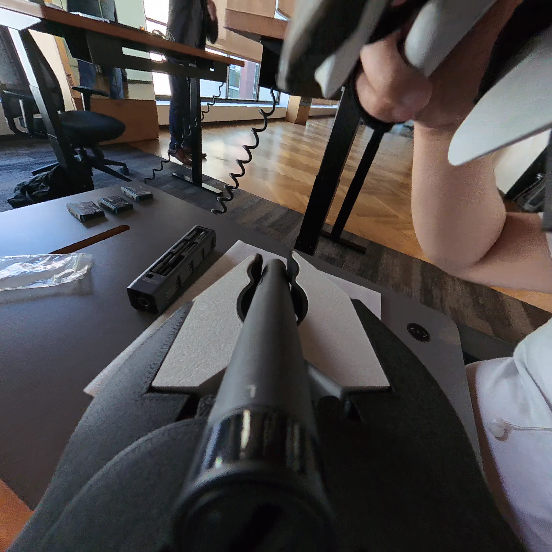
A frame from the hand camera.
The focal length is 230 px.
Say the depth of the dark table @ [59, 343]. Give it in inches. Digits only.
9.7
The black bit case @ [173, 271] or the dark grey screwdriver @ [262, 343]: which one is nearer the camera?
dark grey screwdriver
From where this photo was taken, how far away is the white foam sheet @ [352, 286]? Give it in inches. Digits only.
16.0
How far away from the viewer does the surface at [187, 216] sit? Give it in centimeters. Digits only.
49.1
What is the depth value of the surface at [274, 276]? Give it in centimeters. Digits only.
10.5
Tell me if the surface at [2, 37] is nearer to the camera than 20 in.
no
